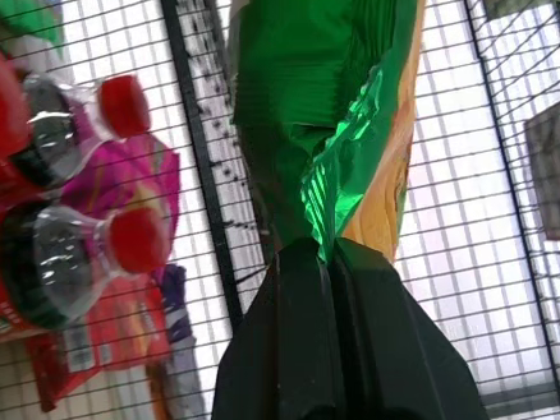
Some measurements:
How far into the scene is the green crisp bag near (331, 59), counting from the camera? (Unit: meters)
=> Somewhere near 0.099 m.
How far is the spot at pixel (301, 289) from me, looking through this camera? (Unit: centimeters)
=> The depth is 7.6 cm.
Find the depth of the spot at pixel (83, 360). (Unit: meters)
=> That's 0.379 m.
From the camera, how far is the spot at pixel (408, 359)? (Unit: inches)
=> Somewhere near 2.5 in.
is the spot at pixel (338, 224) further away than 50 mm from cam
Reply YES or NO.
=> YES
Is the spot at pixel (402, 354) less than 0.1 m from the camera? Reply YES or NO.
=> YES
